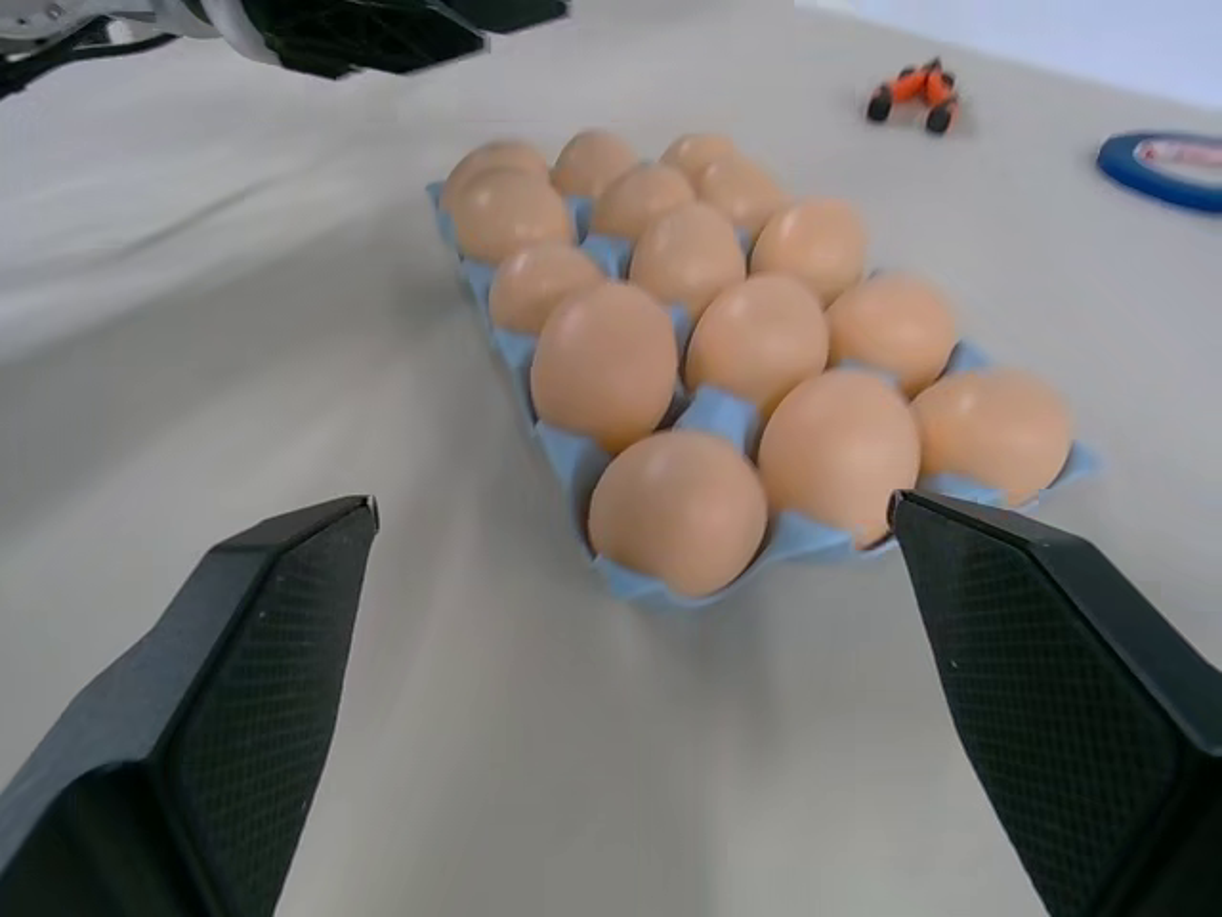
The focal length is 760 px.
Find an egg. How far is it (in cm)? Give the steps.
Pixel: (676, 505)
Edge pixels: (608, 470), (758, 545)
Size in the image = √((758 − 608)² + (545 − 470)²) = 168 px
True size ≈ 3.9 cm
Distance = focal length × true size ÷ size in the image = 760 × 3.9 ÷ 168 = 17.6 cm
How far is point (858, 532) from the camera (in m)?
0.188
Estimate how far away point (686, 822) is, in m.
0.152
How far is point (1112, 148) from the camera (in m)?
0.452
